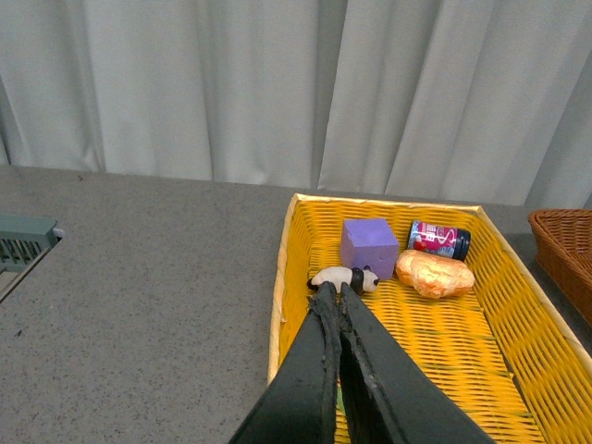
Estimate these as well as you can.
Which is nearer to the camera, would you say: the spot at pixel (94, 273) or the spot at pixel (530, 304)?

The spot at pixel (530, 304)

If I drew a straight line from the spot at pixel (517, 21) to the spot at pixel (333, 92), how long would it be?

27.9 centimeters

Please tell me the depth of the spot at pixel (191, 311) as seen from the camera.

43.8 centimeters

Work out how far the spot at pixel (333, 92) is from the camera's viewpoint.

60.4 centimeters

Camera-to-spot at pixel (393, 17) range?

52.7 centimeters

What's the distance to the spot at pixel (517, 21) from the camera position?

52.6 centimeters

